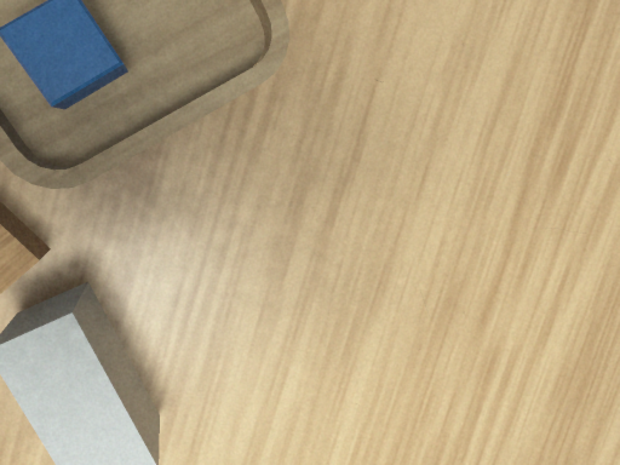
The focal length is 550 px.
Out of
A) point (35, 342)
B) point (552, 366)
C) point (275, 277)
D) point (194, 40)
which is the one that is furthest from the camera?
point (552, 366)

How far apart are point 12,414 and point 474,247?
0.214 m

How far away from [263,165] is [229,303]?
6.1 centimetres

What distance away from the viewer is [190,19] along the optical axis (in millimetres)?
209

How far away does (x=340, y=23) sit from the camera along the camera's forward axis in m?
0.226

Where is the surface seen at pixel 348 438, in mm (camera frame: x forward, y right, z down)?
(262, 18, 99)

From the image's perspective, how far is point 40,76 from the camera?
0.175 meters

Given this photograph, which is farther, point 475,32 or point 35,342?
point 475,32

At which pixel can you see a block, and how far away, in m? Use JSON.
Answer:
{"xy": [63, 51], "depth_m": 0.175}

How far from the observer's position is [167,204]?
22.2cm

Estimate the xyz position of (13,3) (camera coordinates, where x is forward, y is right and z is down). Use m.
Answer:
(0.193, -0.105, -0.081)

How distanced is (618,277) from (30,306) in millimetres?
281

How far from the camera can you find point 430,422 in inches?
10.73

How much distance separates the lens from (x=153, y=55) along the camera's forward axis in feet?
0.681

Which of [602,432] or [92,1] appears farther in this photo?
[602,432]

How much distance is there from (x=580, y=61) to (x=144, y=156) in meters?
0.204

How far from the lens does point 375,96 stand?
236 millimetres

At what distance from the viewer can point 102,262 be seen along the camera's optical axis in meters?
0.219
